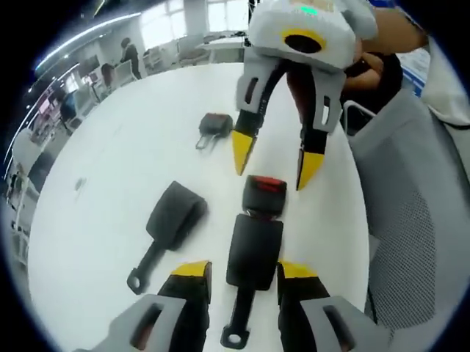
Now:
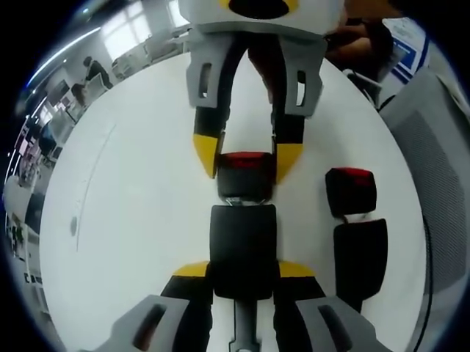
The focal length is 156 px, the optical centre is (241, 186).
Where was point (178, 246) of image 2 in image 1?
[145, 205]
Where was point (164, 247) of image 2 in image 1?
[137, 204]
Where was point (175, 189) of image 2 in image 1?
[157, 173]
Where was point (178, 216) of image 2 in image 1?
[152, 189]
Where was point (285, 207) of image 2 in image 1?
[214, 199]
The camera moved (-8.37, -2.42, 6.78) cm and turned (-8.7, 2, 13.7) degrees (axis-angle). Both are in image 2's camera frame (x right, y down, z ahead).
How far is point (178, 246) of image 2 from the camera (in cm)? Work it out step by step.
Match in image 1: (145, 205)
Lens distortion: too large to triangulate
Estimated depth ~ 13.1 cm
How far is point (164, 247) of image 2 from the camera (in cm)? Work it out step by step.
Match in image 1: (137, 204)
Lens distortion: too large to triangulate
Estimated depth ~ 13.1 cm
